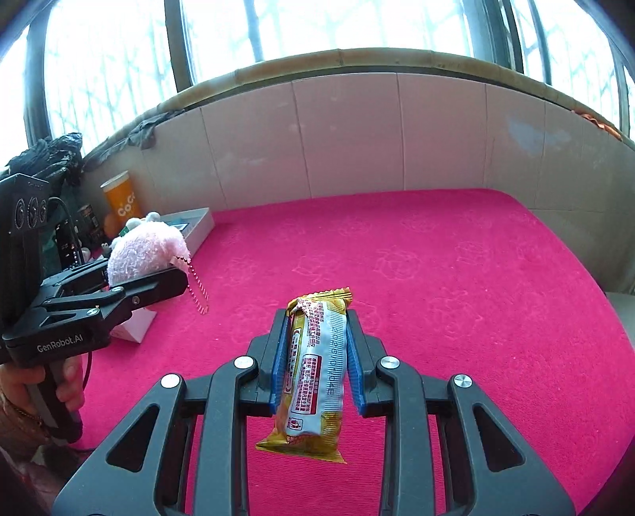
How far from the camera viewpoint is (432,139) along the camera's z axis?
0.39 metres

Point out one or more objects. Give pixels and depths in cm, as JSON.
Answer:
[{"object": "snack bar", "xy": [316, 373], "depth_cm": 8.8}]

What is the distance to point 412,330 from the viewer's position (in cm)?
21.8

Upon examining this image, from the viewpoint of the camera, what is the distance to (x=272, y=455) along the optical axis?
142mm

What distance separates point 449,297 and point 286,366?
0.707ft

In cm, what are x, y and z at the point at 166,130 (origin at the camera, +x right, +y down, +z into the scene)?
(-33.2, -29.0, 41.9)

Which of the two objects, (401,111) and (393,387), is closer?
(393,387)

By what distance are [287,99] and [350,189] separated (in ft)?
0.72

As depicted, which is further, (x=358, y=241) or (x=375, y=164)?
(x=375, y=164)

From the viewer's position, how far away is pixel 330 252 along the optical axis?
343mm

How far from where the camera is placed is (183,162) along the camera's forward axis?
0.47m

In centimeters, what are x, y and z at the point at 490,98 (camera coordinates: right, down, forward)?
(35.0, -32.1, 31.0)

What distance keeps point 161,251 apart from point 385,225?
321mm

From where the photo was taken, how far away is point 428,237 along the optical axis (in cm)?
33.2

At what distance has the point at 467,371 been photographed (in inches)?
6.61

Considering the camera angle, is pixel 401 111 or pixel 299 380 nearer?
pixel 299 380

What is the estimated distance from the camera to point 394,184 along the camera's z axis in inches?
18.14

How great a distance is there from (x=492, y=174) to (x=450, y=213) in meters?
0.18
